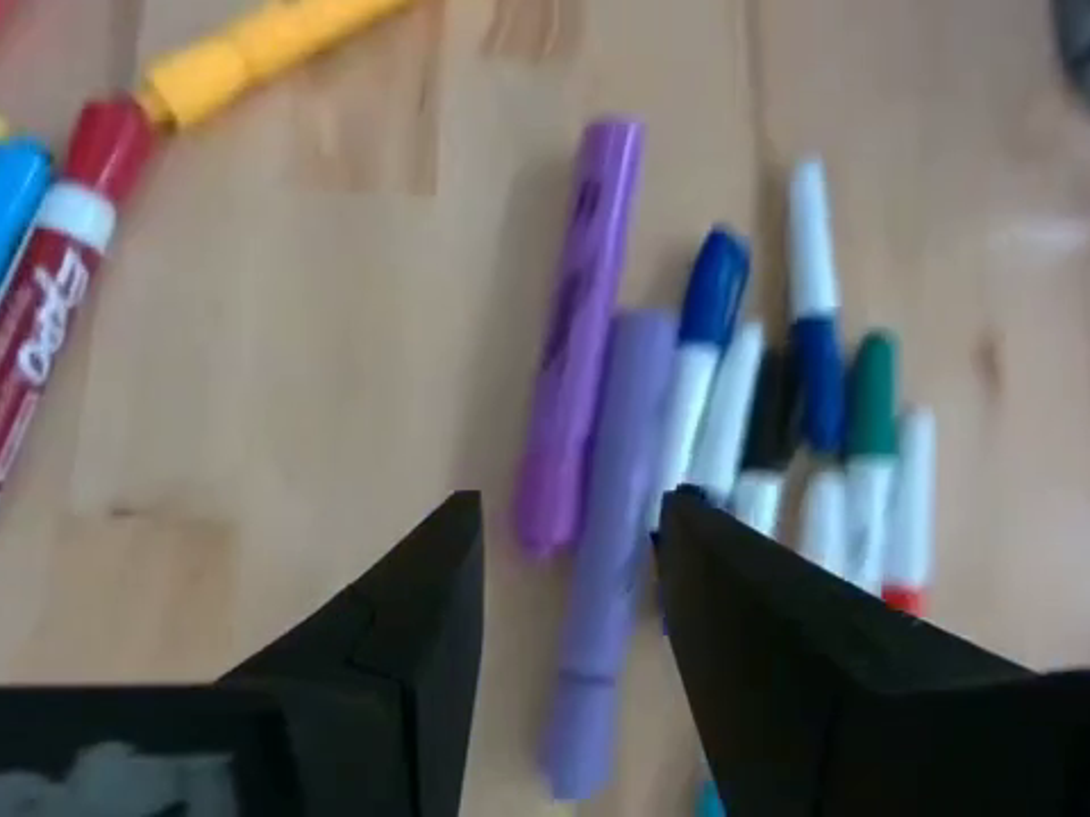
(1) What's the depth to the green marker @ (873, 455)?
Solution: 0.200 m
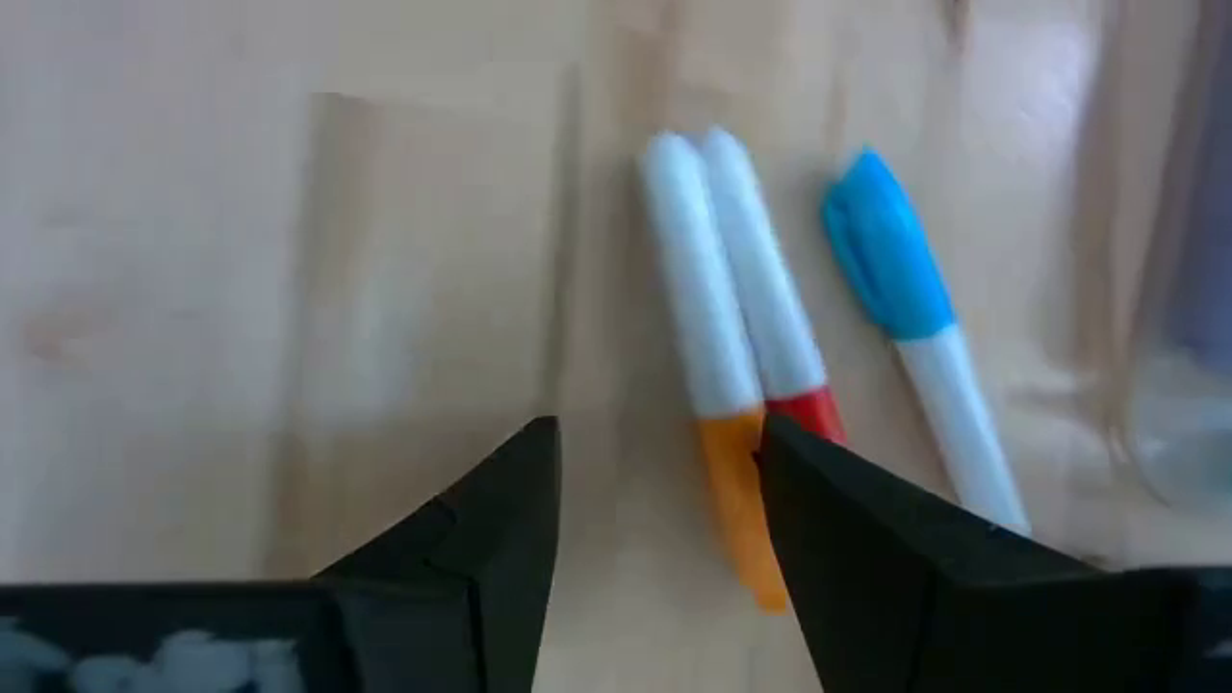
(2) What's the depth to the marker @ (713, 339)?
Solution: 0.114 m
